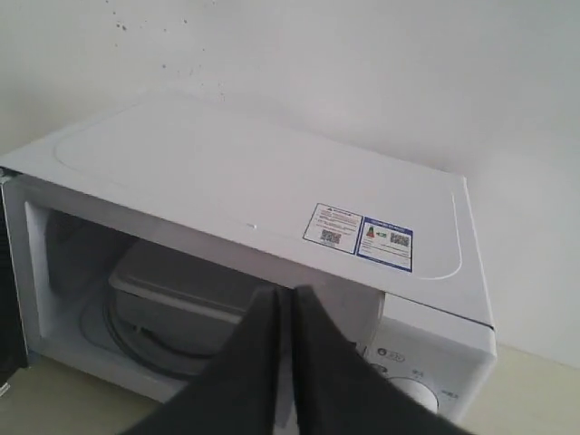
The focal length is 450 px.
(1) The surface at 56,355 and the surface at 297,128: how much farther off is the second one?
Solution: ~0.124 m
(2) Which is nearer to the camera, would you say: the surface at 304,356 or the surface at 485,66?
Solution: the surface at 304,356
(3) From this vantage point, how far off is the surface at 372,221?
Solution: ~0.418 m
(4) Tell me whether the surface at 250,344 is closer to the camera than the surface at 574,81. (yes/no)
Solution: yes
